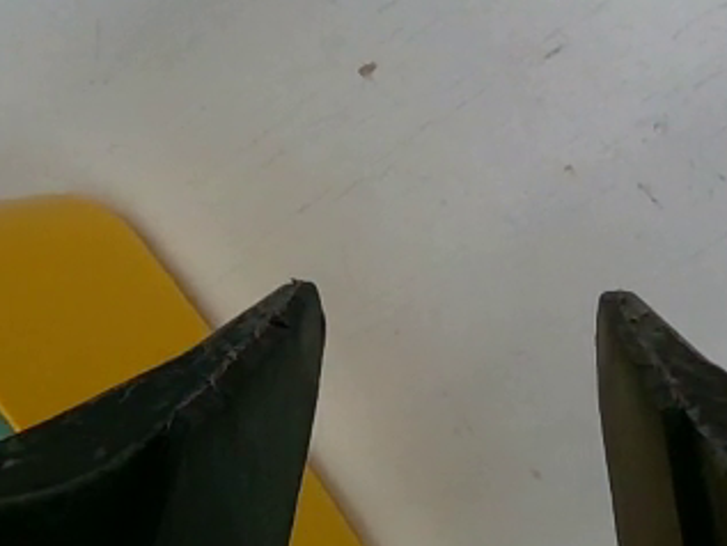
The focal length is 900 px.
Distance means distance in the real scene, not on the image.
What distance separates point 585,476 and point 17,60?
274 millimetres

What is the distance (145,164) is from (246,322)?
0.249 meters

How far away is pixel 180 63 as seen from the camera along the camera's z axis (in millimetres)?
346

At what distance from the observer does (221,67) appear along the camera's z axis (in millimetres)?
341

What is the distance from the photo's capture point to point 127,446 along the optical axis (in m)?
0.087

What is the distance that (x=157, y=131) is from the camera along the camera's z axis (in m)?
0.358

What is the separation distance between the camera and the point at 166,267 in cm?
37.5

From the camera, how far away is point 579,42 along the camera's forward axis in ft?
0.965

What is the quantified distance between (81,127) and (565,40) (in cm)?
19.4

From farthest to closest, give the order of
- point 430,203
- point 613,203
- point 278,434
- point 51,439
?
point 430,203 > point 613,203 > point 278,434 > point 51,439

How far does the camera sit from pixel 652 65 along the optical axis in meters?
0.288

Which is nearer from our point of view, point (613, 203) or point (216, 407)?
point (216, 407)

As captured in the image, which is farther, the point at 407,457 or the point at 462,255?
the point at 407,457

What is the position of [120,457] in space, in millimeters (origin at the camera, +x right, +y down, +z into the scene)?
(-21, 16, 84)

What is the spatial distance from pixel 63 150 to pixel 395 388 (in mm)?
163

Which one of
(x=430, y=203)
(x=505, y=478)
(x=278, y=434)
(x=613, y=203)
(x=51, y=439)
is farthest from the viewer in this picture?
(x=505, y=478)

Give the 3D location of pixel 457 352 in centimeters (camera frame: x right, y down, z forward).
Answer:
(3.6, 3.0, 34.3)

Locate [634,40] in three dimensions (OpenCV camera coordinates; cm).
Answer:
(9.0, -7.8, 28.8)

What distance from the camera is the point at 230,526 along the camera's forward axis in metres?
0.105

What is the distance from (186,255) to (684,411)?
0.299 m

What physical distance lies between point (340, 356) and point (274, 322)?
0.235m

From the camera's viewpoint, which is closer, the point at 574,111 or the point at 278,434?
the point at 278,434

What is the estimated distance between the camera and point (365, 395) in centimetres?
36.2
